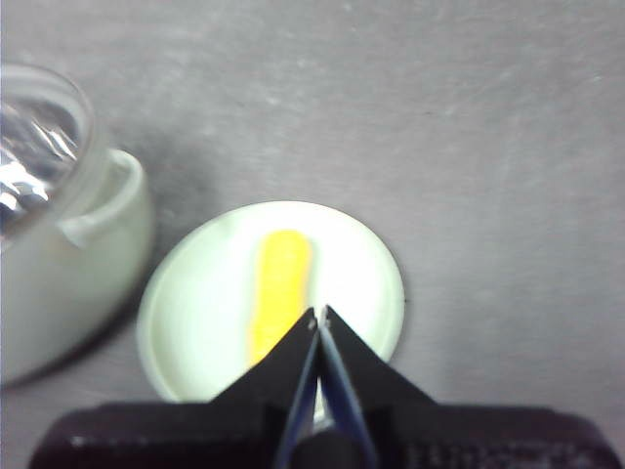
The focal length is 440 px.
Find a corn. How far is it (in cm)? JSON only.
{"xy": [278, 287], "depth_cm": 33.6}
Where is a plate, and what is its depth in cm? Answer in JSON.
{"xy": [196, 313], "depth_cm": 36.7}
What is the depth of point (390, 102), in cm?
52.1
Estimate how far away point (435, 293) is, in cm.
36.5
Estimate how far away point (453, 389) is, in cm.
31.8
